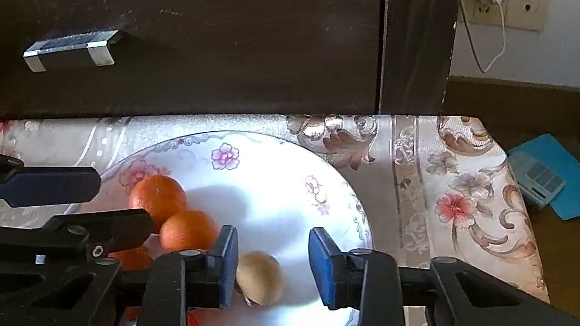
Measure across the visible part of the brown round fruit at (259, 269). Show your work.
Physical size ≈ 2.8 cm
Opposite edges: (259, 250), (259, 306)
Apparent size = 306 - 250 = 56 px
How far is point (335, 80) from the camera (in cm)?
25.5
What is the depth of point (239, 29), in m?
0.243
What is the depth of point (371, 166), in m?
0.244
